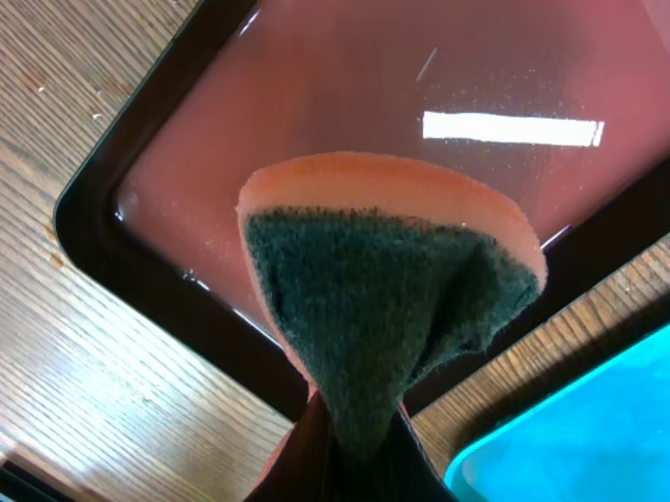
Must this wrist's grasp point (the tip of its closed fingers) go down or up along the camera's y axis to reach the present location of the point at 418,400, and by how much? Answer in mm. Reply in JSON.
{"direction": "down", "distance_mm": 41}

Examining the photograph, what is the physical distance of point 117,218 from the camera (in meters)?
0.224

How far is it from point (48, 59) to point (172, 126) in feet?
0.204

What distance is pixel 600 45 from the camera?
18.1 centimetres

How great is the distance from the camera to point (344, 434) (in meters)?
0.070

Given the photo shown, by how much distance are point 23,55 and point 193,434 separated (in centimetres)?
23.1

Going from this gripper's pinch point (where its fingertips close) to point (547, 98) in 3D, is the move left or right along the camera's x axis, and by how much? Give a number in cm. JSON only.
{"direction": "right", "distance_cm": 8.9}

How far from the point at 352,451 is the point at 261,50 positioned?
0.171 m

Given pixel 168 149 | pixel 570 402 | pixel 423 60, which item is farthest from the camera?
pixel 570 402

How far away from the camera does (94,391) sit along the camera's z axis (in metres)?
0.286

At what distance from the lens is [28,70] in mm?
208

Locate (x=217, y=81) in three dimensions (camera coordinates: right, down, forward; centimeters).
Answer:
(-5.1, -7.3, 19.7)

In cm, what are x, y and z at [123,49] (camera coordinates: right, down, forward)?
(-9.3, -8.8, 20.1)

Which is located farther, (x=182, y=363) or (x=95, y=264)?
(x=182, y=363)

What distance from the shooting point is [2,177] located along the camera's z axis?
0.757ft

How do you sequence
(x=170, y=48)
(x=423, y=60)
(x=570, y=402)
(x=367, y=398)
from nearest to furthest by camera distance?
1. (x=367, y=398)
2. (x=170, y=48)
3. (x=423, y=60)
4. (x=570, y=402)

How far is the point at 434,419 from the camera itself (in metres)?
0.278

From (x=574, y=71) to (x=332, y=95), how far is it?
0.337 feet

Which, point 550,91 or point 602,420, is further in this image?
point 602,420

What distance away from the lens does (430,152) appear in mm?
205

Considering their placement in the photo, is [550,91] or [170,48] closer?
[170,48]

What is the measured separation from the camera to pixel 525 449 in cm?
27.8

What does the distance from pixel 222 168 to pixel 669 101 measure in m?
0.199

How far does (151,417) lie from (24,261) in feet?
0.397

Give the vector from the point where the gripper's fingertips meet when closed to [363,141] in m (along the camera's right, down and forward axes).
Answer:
(0.010, -0.084, 0.110)

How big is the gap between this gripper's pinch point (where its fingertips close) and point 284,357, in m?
0.164

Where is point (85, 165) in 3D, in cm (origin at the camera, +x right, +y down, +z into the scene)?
(-9.7, -3.4, 18.0)
